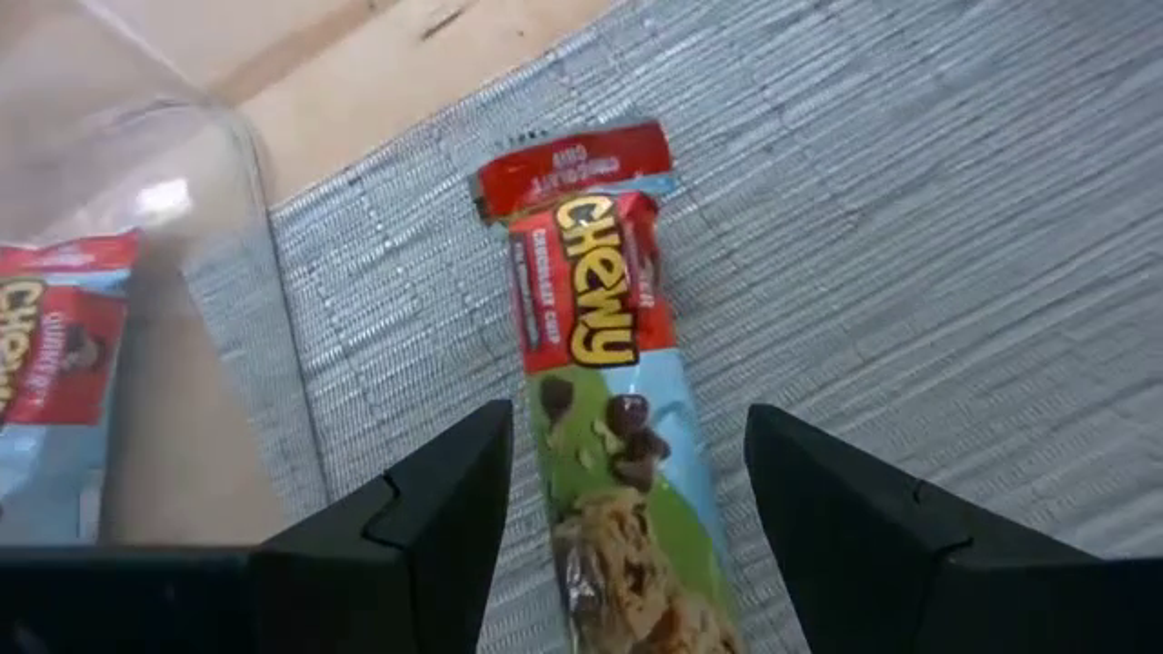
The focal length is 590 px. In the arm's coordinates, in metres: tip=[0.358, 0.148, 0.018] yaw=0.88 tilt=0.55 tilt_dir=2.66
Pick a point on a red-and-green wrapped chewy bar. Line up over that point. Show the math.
Red-and-green wrapped chewy bar: at (600, 364)
Where the gripper would land: (640, 435)
Gap right in the image ~ -0.007 m
Gap up in the image ~ 0.012 m
Image right, in the arm's axes = (cos(yaw), sin(yaw)) = (cos(0.88), sin(0.88)) = (0.637, 0.771)
Image up, in the arm's axes = (-sin(yaw), cos(yaw)) = (-0.771, 0.637)
Move = gap right * image right + gap up * image up = -0.007 * (0.637, 0.771) + 0.012 * (-0.771, 0.637) = (-0.014, 0.002) m
Goal = tip + move = (0.358, 0.148) + (-0.014, 0.002) = (0.344, 0.150) m
Length of the move = sqrt((-0.014)**2 + 0.002**2) = 0.014 m
Lined up before moving (within 0.02 m)? 0.014 < 0.02, so yes
